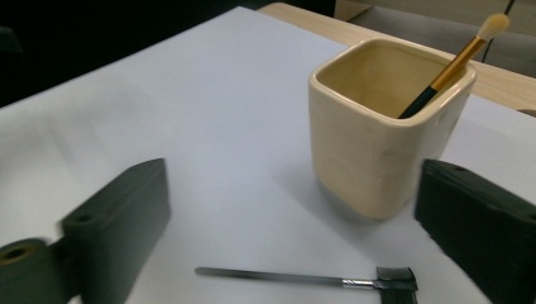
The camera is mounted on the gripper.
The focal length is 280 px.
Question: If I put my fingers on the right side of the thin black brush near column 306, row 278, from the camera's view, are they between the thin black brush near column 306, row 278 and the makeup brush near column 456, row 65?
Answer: Yes.

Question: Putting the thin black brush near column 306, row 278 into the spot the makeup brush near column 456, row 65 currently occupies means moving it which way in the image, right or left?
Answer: Right.

